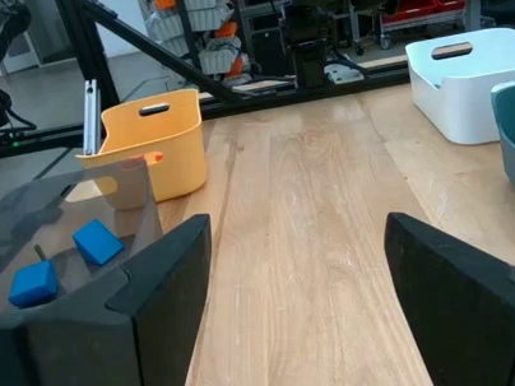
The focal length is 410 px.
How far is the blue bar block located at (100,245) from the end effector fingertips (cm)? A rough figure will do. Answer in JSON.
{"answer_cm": 32}
